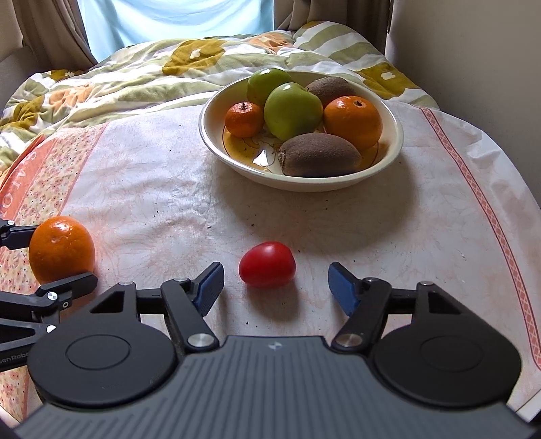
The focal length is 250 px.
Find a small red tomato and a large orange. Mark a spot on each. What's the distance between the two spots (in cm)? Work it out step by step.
Small red tomato: pixel (267, 265), depth ≈ 15.1 cm
Large orange: pixel (352, 118), depth ≈ 20.6 cm
Offset in the image plane ≈ 13.6 cm
Depth offset = 20.6 - 15.1 = 5.5 cm
Straight-line distance = √(offset in the image plane² + depth offset²) = √(13.6² + 5.5²) = 14.7 cm
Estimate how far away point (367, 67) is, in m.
0.780
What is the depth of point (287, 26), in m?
1.032
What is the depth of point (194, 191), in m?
0.215
